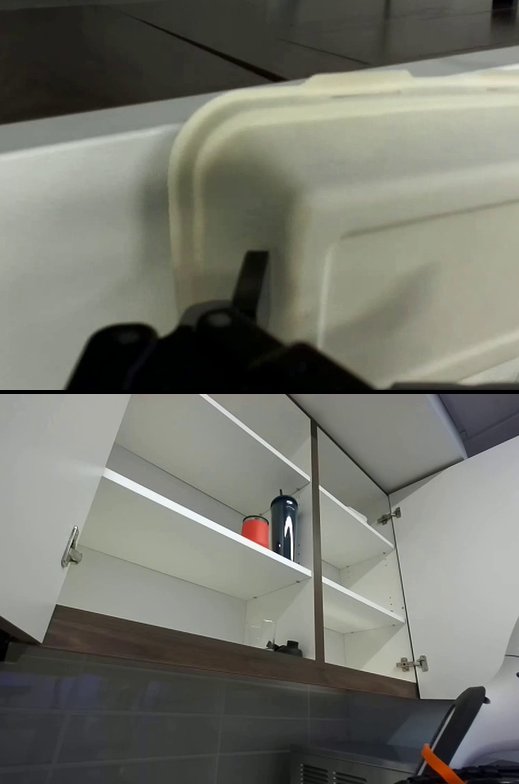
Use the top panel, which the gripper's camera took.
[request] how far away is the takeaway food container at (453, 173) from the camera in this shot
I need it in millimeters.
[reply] About 181mm
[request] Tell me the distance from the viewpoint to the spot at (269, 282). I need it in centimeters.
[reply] About 15.0cm
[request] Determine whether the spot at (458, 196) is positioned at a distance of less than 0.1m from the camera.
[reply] No
